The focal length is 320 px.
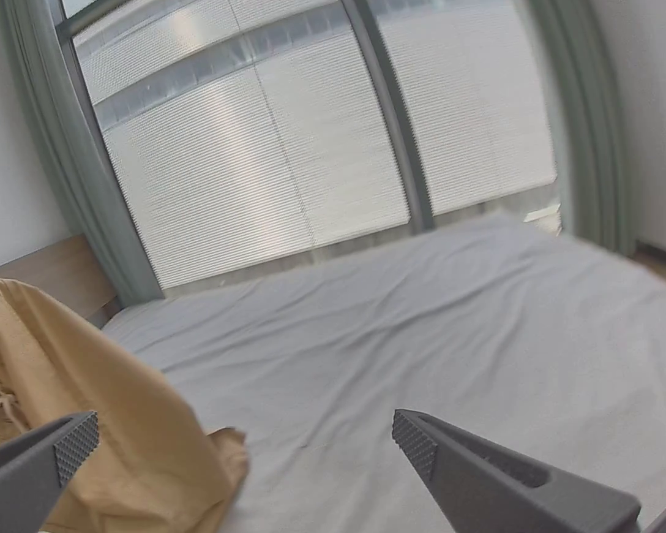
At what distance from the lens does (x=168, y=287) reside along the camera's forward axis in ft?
5.14

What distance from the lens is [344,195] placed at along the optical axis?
1.51 m

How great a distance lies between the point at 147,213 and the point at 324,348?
1.24 metres

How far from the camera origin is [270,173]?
1449mm

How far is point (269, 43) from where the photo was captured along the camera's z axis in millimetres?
1272

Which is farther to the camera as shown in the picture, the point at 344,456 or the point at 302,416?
the point at 302,416

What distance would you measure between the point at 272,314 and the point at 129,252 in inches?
34.92

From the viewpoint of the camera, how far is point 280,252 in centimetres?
156.0

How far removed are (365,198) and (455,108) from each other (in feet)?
1.90

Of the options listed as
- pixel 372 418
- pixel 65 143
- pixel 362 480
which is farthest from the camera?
pixel 65 143

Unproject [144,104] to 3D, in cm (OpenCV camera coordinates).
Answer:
(-90.7, -82.8, 128.4)

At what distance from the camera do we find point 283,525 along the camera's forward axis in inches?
14.98

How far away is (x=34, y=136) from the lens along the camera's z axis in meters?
1.08

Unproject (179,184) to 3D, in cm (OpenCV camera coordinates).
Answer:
(-75.2, -41.3, 142.0)

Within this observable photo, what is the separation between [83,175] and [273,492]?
1.54m

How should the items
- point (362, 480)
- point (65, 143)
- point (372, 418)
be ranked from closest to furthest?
point (362, 480)
point (372, 418)
point (65, 143)

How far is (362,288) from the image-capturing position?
1071 mm

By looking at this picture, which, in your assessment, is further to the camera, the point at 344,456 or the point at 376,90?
the point at 376,90

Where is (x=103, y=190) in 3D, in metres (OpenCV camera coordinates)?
(-1.080, -0.368, 1.225)

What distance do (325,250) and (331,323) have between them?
0.71 m

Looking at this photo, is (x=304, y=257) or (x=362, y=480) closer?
(x=362, y=480)

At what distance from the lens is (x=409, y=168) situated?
4.541 ft

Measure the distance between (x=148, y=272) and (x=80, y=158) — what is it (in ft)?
2.23
